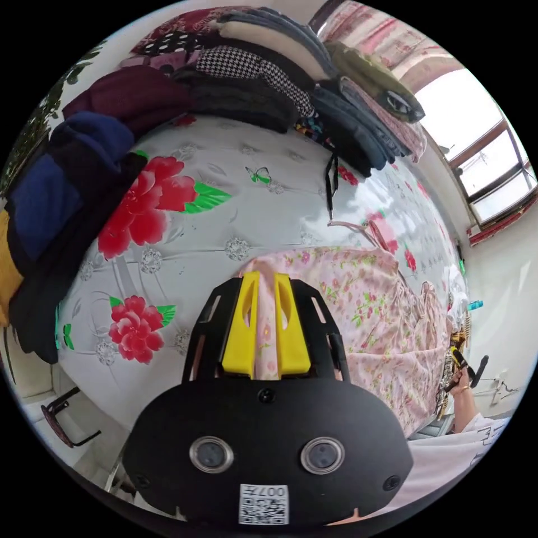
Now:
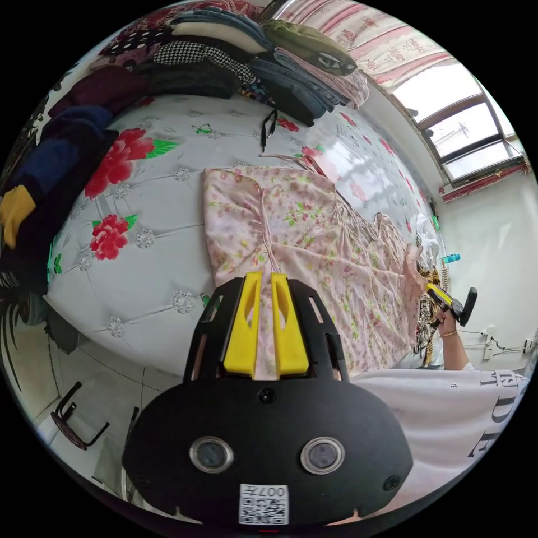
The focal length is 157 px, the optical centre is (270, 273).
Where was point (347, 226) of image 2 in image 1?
[403, 309]
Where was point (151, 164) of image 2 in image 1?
[193, 224]
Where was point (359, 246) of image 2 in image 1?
[409, 329]
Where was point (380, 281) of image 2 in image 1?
[420, 363]
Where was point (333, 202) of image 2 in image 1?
[395, 285]
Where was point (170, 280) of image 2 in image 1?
hidden
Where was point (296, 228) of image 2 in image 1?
[362, 328]
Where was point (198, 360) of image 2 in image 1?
on the gripper
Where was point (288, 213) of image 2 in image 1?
[356, 311]
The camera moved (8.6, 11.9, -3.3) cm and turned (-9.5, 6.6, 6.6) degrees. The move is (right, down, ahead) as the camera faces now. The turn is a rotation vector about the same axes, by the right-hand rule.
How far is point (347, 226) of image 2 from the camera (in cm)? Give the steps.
In image 1: (403, 309)
Lens distortion: too large to triangulate
Depth ~ 35.7 cm
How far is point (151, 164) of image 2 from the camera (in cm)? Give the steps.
In image 1: (193, 224)
Lens distortion: too large to triangulate
Depth ~ 19.9 cm
